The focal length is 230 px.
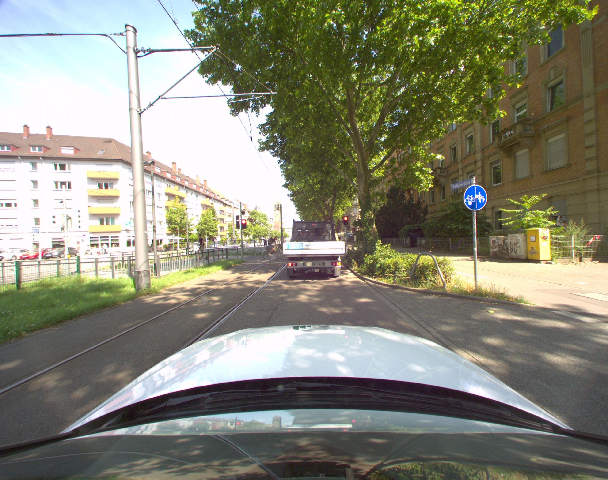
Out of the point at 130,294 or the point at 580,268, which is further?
the point at 580,268

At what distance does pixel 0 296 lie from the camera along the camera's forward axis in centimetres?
623

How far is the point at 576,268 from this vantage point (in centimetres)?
757

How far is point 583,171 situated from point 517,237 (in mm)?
8136

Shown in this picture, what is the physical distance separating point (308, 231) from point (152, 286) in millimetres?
5990

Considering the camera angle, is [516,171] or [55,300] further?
[516,171]

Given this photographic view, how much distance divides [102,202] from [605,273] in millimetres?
52743

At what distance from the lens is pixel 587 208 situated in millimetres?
12340

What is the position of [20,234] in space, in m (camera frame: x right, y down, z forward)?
(-44.31, -0.72, 35.06)

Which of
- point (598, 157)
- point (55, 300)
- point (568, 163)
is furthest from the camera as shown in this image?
point (568, 163)

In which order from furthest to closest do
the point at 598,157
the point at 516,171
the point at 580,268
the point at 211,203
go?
the point at 211,203 > the point at 516,171 > the point at 598,157 > the point at 580,268

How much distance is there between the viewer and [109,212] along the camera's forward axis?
3674 cm

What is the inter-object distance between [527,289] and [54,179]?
55534mm

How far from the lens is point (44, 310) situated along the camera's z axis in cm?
475

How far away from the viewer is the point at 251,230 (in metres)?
78.8

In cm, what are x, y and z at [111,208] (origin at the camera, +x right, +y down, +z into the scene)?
(-3173, -475, 3673)

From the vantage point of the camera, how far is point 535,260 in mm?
8964

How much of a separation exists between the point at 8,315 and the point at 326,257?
334 inches

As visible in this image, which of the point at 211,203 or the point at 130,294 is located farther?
the point at 211,203

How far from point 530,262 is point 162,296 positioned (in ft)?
42.8

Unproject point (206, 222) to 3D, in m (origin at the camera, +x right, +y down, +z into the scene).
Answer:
(-21.40, -3.32, 47.95)

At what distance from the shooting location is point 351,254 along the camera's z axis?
41.6 feet

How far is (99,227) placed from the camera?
119 feet
